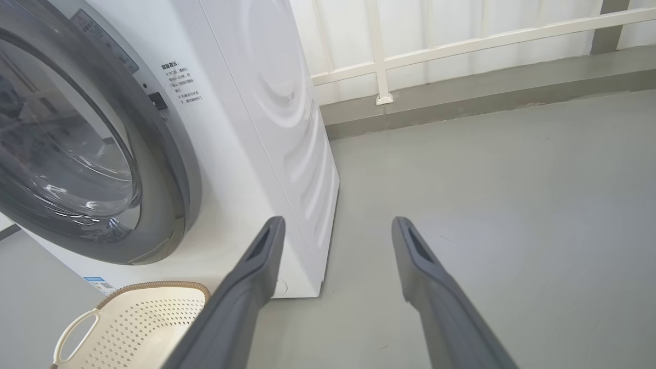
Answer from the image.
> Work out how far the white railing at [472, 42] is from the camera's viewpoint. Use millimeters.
around 886 millimeters
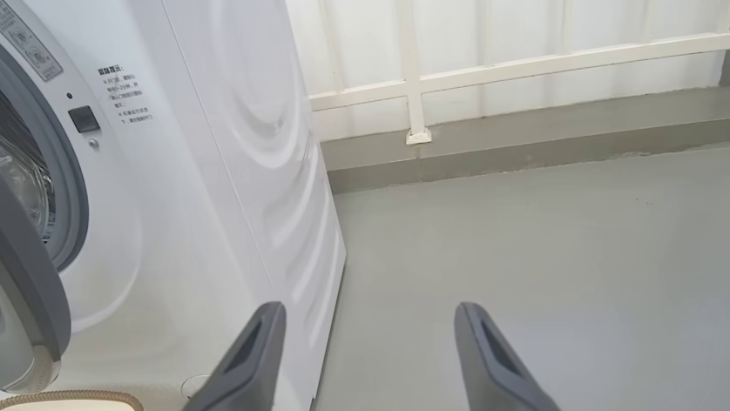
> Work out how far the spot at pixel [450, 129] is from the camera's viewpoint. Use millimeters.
around 1170 millimeters
